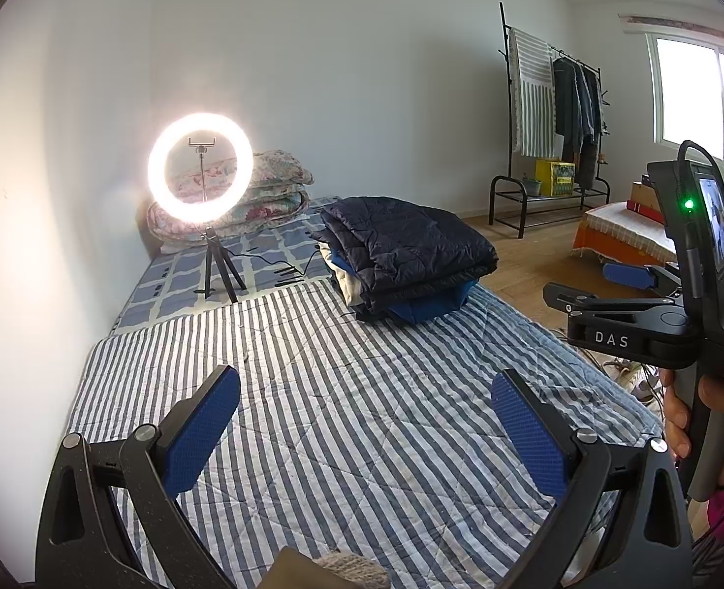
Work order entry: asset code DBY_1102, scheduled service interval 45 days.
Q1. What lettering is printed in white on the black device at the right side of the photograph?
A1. DAS

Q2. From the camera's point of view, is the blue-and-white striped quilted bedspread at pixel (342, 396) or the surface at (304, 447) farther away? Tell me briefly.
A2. I think the blue-and-white striped quilted bedspread at pixel (342, 396).

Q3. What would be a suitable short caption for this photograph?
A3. Grippers over a bed in a bedroom

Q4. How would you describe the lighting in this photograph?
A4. The room is brightly lit, with a glowing ring-shaped light on the left and an overexposed window on the right.

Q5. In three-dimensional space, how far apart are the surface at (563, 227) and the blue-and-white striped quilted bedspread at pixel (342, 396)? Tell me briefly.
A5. Best guess: 7.3 feet.

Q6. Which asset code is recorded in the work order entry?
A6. DBY_1102

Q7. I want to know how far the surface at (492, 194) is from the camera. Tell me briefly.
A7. I'd say 6.8 feet.

